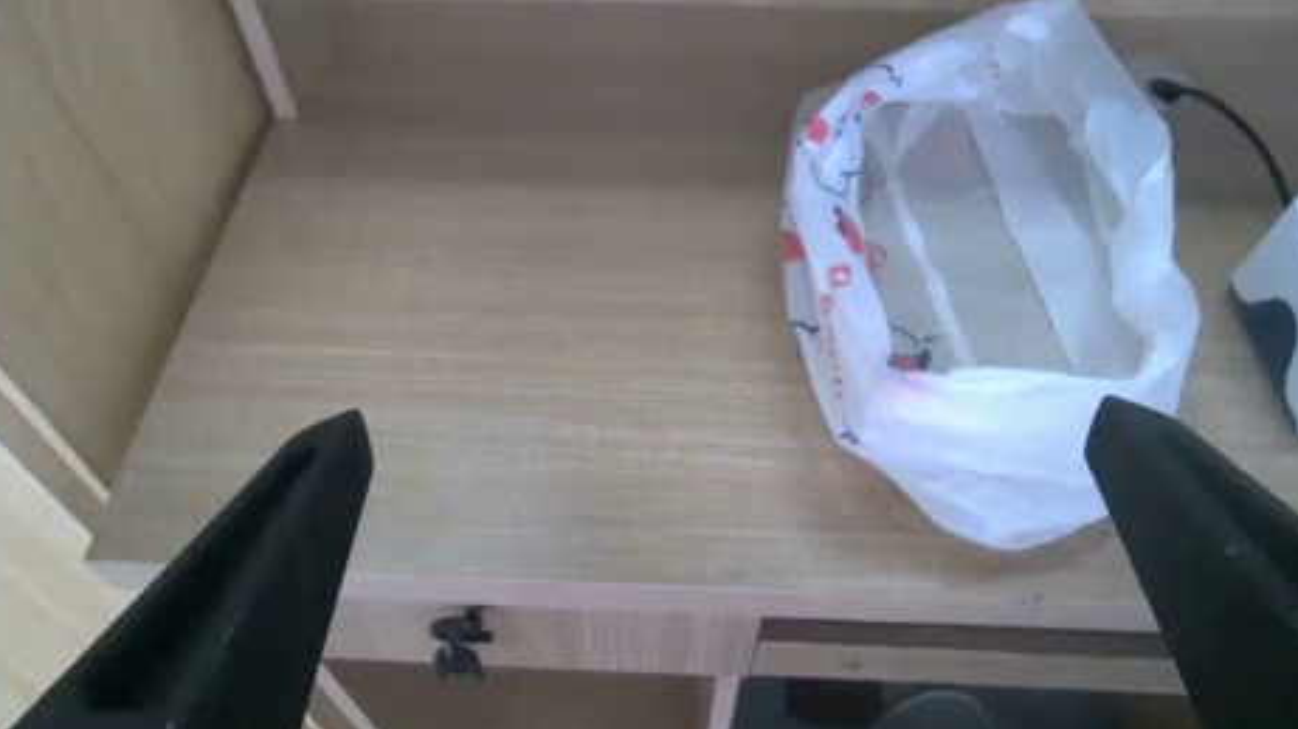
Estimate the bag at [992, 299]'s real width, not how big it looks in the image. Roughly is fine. My estimate is 8 inches.
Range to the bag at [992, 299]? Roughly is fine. 21 inches from the camera.
